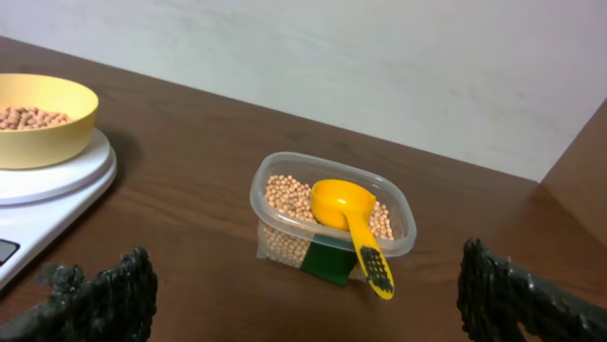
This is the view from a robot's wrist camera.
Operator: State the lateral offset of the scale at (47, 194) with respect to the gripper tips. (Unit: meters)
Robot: left 0.218 m
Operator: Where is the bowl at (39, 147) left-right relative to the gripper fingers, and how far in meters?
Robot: left 0.217 m
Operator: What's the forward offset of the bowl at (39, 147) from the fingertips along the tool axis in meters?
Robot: 0.163 m
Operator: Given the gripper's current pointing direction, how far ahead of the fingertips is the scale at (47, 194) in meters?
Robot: 0.156 m
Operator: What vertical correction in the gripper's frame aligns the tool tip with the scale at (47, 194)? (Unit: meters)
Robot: down 0.057 m
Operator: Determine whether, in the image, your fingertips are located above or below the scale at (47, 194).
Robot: below
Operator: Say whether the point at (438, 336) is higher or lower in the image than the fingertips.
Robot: lower
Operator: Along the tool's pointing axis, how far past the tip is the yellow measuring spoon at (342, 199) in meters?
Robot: 0.202 m
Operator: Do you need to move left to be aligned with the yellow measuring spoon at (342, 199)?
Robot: no
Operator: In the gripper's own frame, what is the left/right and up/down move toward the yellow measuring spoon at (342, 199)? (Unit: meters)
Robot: right 0.042 m, down 0.088 m
